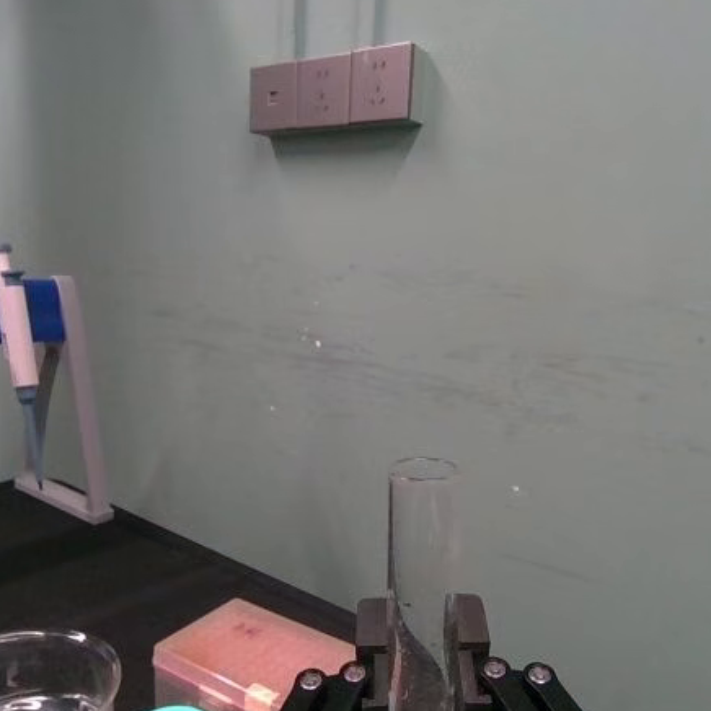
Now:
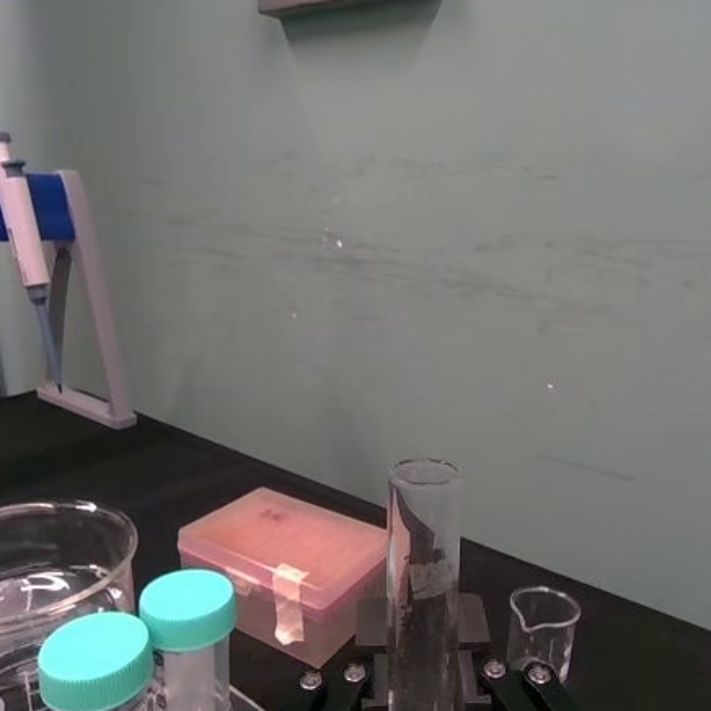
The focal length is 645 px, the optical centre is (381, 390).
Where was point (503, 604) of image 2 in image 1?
out of view
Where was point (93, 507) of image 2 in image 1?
[82, 637]
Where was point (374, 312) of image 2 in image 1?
[349, 409]
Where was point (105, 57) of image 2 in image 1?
[102, 158]
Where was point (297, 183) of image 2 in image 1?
[280, 285]
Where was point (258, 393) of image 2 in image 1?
[233, 482]
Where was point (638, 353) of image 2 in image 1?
[598, 461]
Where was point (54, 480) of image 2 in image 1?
[30, 580]
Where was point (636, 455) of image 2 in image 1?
[598, 558]
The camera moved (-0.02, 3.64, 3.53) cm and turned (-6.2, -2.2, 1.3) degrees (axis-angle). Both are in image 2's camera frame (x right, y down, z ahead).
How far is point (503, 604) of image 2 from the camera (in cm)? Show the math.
In image 1: out of view, so can't triangulate
Depth ≈ 44.8 cm
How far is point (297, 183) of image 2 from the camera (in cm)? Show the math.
In image 1: (280, 285)
Lens distortion: small
Corrected for the turn = (280, 285) rotated by (6.2, 2.2, -1.3) degrees = (300, 215)
Disparity in y = 215 - 183 = 32 px
Pixels from centre = 215 - 390 = -175 px
Depth = (focal length × move down - pixels from centre × move ahead) / disparity = (645 × 3.64 - (-175) × 3.53) / 32 = (2347.8 - (-617.75)) / 32 = 2965.55 / 32 = 92.7 cm
